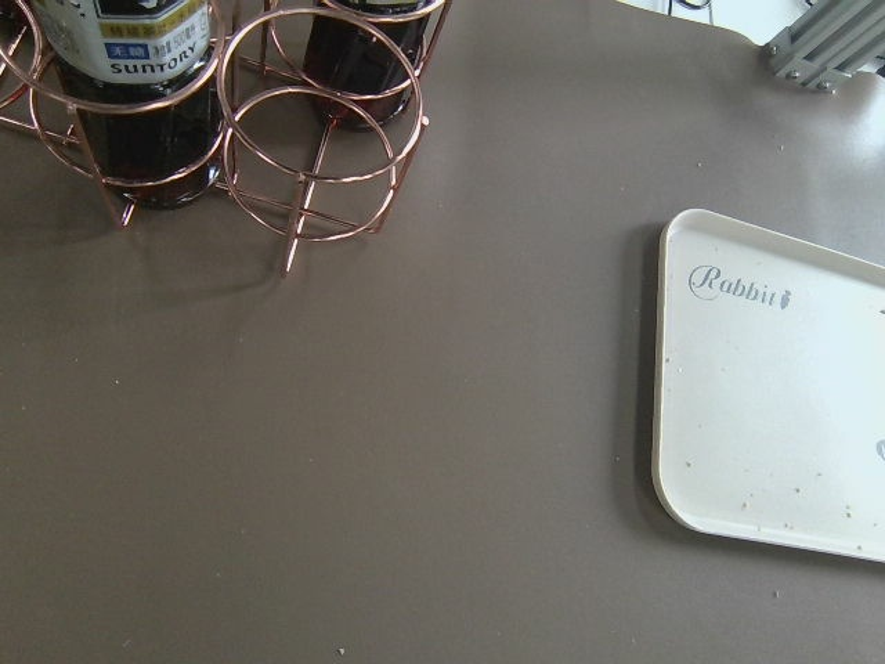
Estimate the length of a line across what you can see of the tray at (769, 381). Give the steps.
True span ~ 22.0 cm
Edge pixels: (767, 542), (777, 235)
Apparent span = sqrt((777 - 767)**2 + (542 - 235)**2) = 307 px
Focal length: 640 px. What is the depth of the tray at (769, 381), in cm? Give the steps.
Distance = focal length * true span / apparent span = 640 * 22.0 / 307 = 45.9 cm
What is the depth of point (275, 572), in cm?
32.4
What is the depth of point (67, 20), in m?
0.228
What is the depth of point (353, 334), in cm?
37.0
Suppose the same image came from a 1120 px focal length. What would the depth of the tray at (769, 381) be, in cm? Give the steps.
Distance = focal length * true span / apparent span = 1120 * 22.0 / 307 = 80.3 cm
